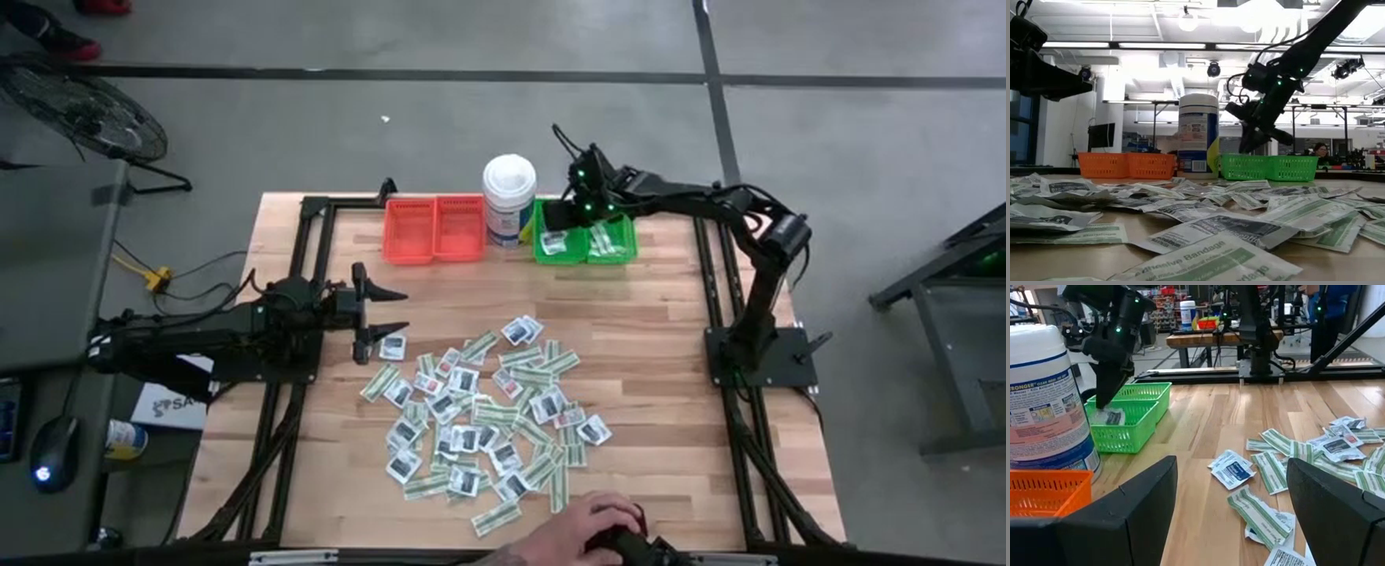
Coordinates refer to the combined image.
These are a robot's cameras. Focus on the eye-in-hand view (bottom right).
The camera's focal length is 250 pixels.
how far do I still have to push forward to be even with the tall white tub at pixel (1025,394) 173 millimeters.
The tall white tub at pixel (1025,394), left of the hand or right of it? Left!
